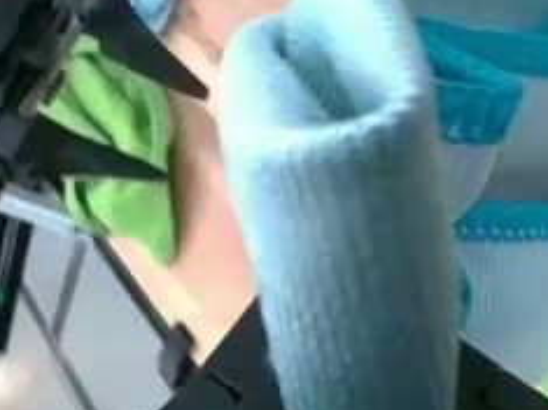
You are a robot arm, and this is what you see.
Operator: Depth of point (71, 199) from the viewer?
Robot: 63.0cm
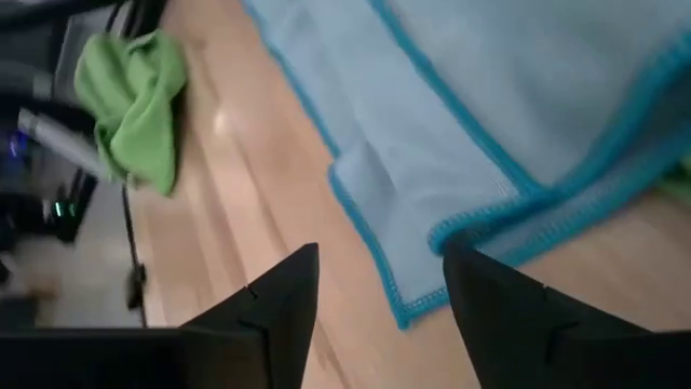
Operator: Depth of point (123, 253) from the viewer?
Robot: 44.0cm
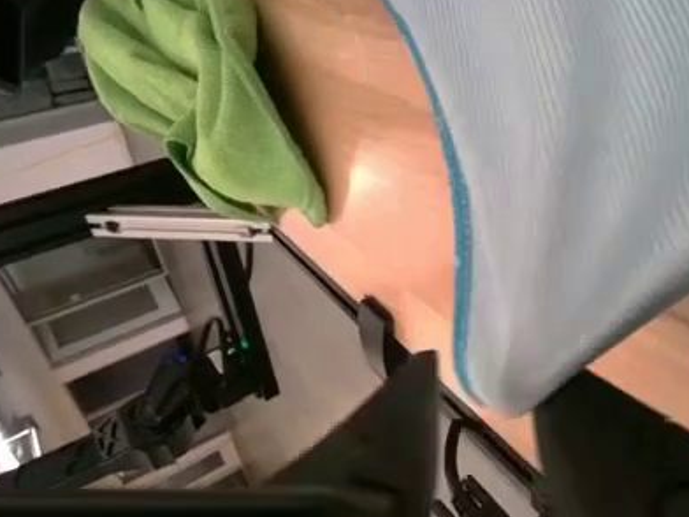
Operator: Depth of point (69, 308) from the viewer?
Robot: 511.5cm
